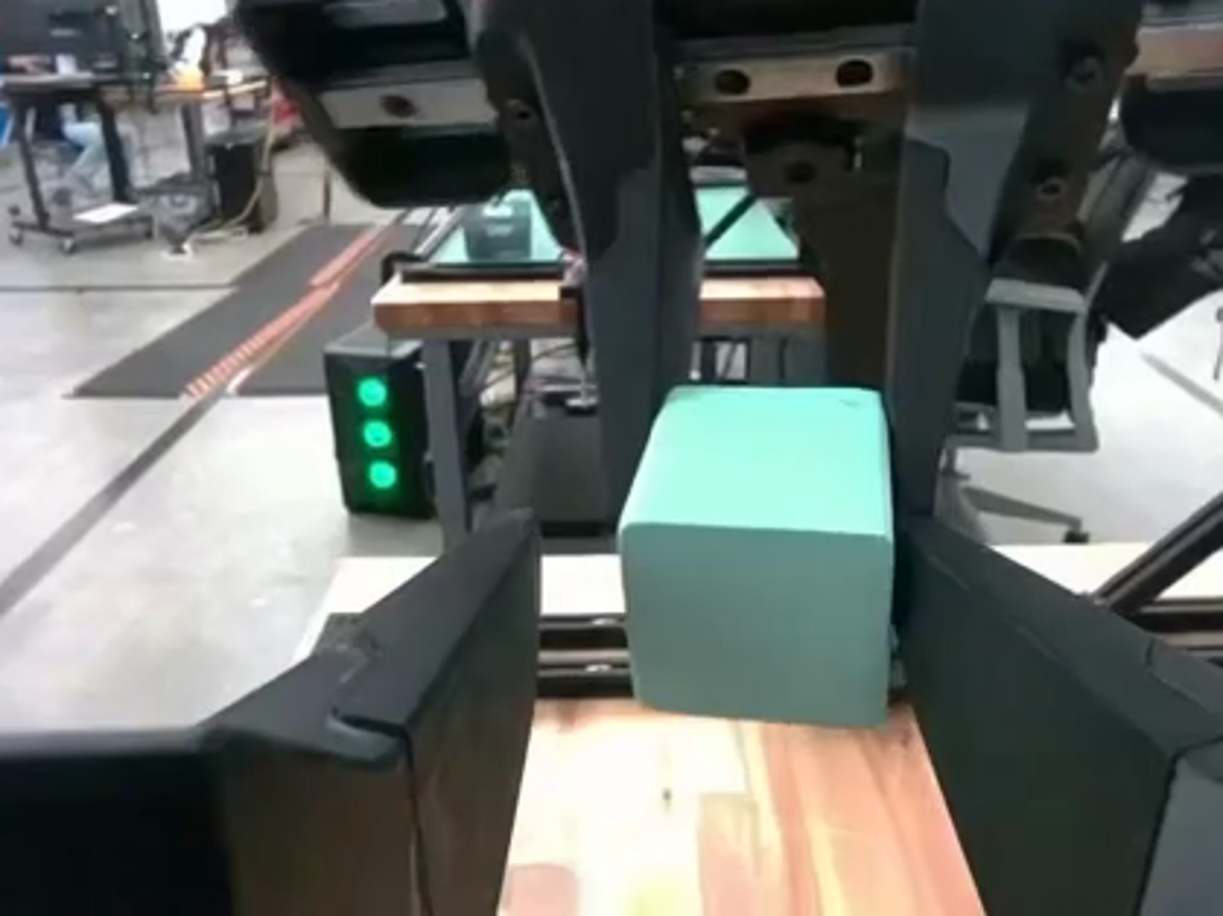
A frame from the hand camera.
The estimated width of the light blue block is 0.030m.
Judging from the image, the light blue block is about 0.044m long.
